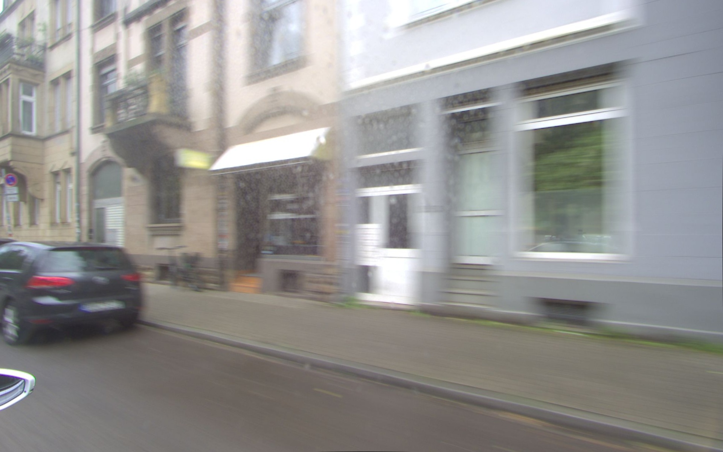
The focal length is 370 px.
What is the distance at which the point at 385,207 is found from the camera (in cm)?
739

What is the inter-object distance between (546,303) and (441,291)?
1646 millimetres

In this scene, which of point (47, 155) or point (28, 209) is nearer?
point (47, 155)

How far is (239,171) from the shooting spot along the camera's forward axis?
369 inches

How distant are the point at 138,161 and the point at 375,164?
25.7 feet

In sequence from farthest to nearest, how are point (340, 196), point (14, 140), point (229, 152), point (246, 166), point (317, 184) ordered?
1. point (14, 140)
2. point (317, 184)
3. point (229, 152)
4. point (246, 166)
5. point (340, 196)

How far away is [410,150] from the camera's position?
273 inches

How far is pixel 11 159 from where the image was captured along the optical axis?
49.5 feet

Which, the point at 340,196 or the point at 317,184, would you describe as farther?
the point at 317,184

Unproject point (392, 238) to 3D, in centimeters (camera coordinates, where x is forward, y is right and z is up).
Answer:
(717, 59, -11)

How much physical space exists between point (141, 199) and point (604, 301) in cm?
1189

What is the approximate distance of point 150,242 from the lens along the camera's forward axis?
1095 centimetres

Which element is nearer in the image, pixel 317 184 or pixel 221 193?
pixel 221 193

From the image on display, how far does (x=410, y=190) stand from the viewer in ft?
22.8

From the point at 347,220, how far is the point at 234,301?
2.99m

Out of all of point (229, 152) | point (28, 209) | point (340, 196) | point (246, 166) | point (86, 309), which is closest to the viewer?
point (86, 309)

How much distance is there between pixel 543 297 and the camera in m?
5.49

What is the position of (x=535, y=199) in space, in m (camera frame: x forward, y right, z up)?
(5.97, 2.80, 0.52)

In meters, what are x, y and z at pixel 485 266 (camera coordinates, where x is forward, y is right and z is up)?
(6.82, 2.28, -0.60)

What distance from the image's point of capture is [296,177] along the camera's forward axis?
11995 millimetres

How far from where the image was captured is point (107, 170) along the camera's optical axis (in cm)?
1324

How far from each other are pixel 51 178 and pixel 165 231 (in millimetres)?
9230

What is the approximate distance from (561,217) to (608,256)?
2.69 feet
